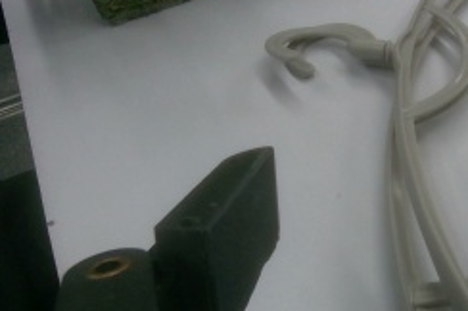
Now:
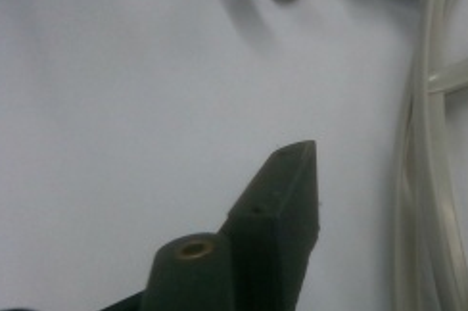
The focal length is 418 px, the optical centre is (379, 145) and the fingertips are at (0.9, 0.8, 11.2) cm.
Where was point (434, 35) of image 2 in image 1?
[405, 88]
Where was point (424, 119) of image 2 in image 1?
[403, 136]
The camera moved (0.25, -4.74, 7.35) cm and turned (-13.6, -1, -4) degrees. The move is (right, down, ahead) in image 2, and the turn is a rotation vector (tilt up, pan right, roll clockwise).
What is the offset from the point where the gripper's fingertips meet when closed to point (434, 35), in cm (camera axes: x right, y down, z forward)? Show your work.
In image 1: (405, 88)
Lens distortion: small
Without the rotation = (405, 88) rotated by (13.6, 1, 4) degrees = (422, -16)
Shift in y = -16 - 35 = -51 px
Pixels from centre = -16 - 145 = -161 px
Depth = (focal length * move down - pixels from centre * move ahead) / shift = (418 * (-4.74) - (-161) * 7.35) / (-51) = (-1981.32 - (-1183.35)) / (-51) = -797.97 / (-51) = 15.6 cm
Right of the camera = (x - centre x) * depth / focal length = (434 - 379) * 15.6 / 418 = 2.1 cm
Down from the camera = (y - centre y) * depth / focal length = (35 - 145) * 15.6 / 418 = -4.1 cm
From the fingertips = (right, down, depth) - fingertips = (2.1, -4.1, 15.6) - (0.9, 0.8, 11.2) = (1.2, -4.9, 4.4) cm
Between the fingers? no
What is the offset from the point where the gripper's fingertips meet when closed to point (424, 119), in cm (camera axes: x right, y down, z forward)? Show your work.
In image 1: (403, 136)
Lens distortion: small
Without the rotation = (403, 136) rotated by (13.6, 1, 4) degrees = (415, 36)
Shift in y = 36 - 119 = -83 px
Pixels from centre = 36 - 145 = -109 px
Depth = (focal length * move down - pixels from centre * move ahead) / shift = (418 * (-4.74) - (-109) * 7.35) / (-83) = (-1981.32 - (-801.15)) / (-83) = -1180.17 / (-83) = 14.2 cm
Right of the camera = (x - centre x) * depth / focal length = (424 - 379) * 14.2 / 418 = 1.5 cm
Down from the camera = (y - centre y) * depth / focal length = (119 - 145) * 14.2 / 418 = -0.9 cm
From the fingertips = (right, down, depth) - fingertips = (1.5, -0.9, 14.2) - (0.9, 0.8, 11.2) = (0.6, -1.7, 3.0) cm
Between the fingers? no
